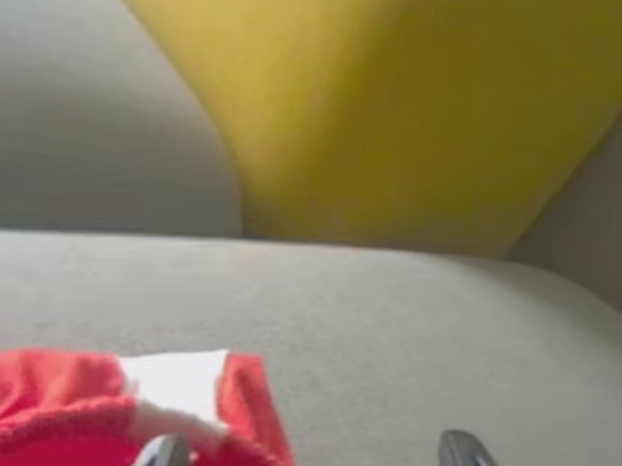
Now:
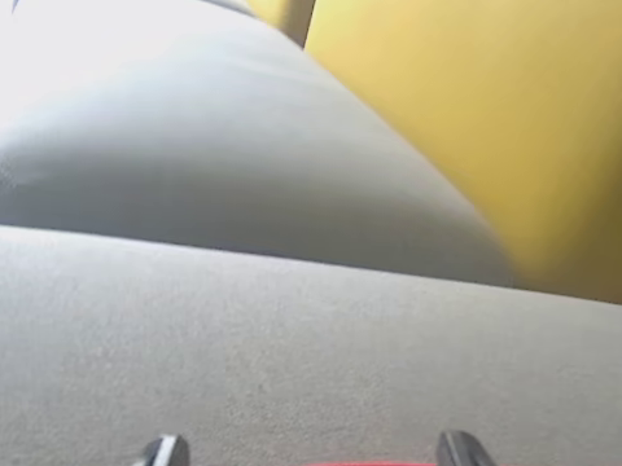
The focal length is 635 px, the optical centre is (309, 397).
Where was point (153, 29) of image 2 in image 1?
out of view
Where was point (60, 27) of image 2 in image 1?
out of view
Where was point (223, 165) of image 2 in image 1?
out of view
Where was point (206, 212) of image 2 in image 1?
out of view
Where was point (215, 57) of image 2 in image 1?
out of view
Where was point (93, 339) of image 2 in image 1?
out of view
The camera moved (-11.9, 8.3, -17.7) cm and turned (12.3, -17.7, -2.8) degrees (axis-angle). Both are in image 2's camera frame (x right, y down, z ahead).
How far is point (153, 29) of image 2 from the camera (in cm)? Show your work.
Same point in image 1: out of view, so can't triangulate
Depth ≈ 95.2 cm
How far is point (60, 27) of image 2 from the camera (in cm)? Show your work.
Same point in image 1: out of view, so can't triangulate
Depth ≈ 83.5 cm
